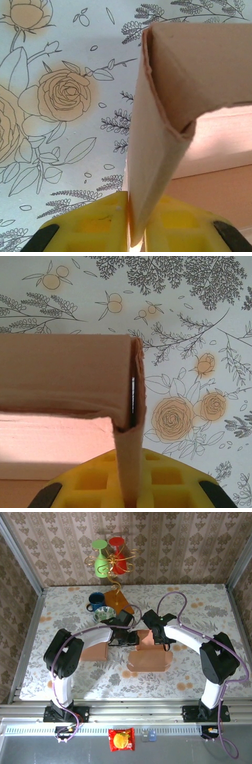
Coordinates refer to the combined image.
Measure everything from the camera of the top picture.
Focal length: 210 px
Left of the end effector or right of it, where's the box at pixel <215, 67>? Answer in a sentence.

For alignment with the box at pixel <215, 67>, the direction of travel is right.

